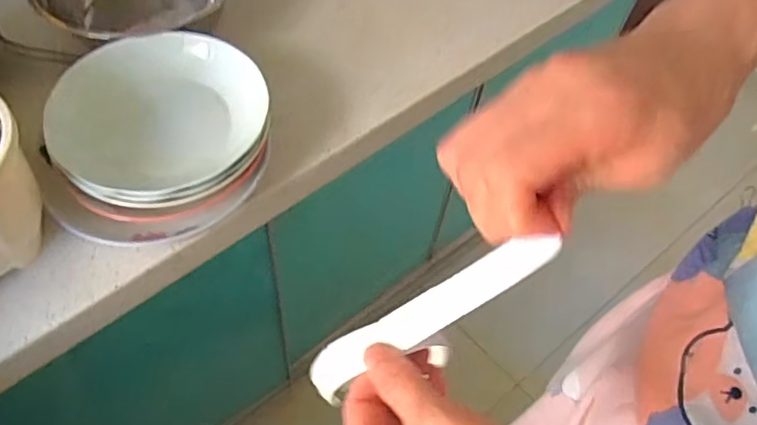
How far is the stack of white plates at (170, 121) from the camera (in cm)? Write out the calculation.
Opposite edges: (42, 121), (268, 121)
Real span ≈ 21.2 cm
Span in the image = 268 − 42 = 226 px
Focal length ≈ 600 px
Distance from the camera = focal length × real span ÷ span in the image = 600 × 21.2 ÷ 226 = 56.3 cm
